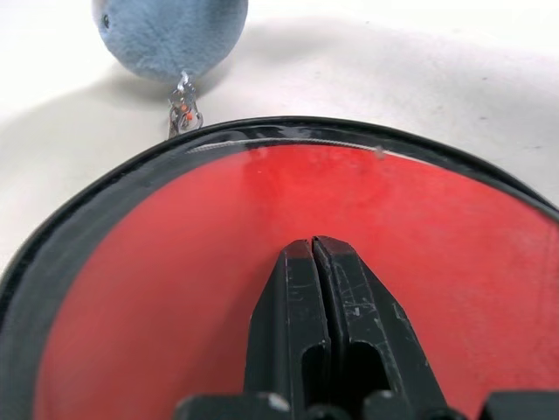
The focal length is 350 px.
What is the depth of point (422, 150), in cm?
14.6
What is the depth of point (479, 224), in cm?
11.7
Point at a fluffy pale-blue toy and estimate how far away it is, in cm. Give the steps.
Location: (160, 38)
Endpoints: (104, 41), (237, 41)
Apparent span = 237 - 104 = 133 px
Real span ≈ 6.4 cm
Distance from the camera = focal length × real span / apparent span = 350 × 6.4 / 133 = 16.8 cm
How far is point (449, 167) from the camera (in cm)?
13.9
